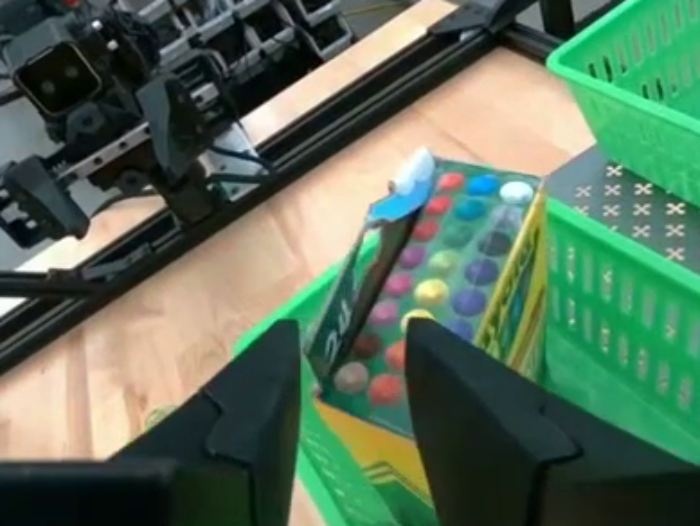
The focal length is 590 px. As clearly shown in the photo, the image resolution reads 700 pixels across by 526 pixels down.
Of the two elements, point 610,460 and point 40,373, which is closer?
point 610,460

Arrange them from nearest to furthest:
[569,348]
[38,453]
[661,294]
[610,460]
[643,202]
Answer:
[610,460] < [661,294] < [569,348] < [643,202] < [38,453]

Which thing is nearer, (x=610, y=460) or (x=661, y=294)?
(x=610, y=460)

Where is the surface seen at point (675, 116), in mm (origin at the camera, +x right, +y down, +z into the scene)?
(100, -46, 188)

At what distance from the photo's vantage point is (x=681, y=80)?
10.13 inches

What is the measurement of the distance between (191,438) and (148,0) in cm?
217.5

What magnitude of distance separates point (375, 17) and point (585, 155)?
2.516m

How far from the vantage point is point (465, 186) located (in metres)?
0.138

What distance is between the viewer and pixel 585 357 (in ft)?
0.695

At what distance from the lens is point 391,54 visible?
687 millimetres

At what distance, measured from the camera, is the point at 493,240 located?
0.130m

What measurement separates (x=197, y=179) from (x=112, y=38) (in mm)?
222

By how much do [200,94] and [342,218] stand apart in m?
0.201

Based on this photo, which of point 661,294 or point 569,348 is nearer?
point 661,294

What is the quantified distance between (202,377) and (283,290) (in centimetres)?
10.1

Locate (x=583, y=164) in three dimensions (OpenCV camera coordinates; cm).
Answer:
(10.2, -4.3, 26.4)

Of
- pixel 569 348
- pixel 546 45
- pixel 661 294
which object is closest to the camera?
pixel 661 294

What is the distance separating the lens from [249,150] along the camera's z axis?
636 mm

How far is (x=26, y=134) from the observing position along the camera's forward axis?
316.0cm

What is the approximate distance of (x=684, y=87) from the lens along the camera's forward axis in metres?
0.260

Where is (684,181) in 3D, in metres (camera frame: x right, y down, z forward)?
(0.116, -0.029, 0.214)

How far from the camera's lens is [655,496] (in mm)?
43

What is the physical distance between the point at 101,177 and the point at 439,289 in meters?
0.331
